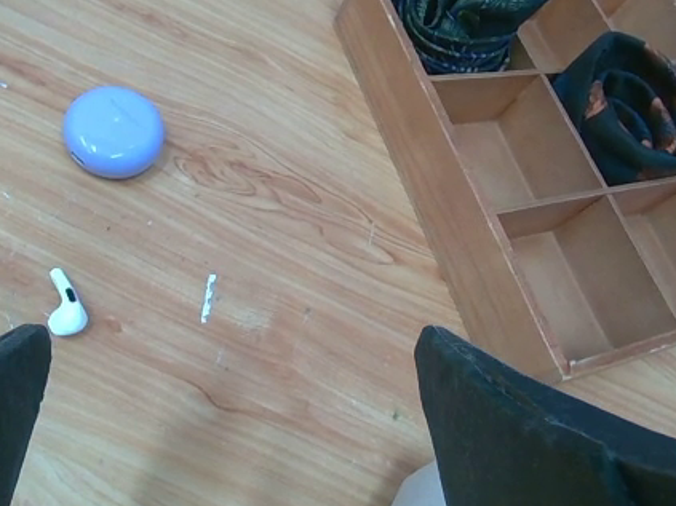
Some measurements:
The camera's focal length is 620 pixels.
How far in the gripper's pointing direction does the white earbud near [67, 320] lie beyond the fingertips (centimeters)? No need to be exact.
7 cm
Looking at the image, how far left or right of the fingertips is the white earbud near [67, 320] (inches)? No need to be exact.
3 in to the left
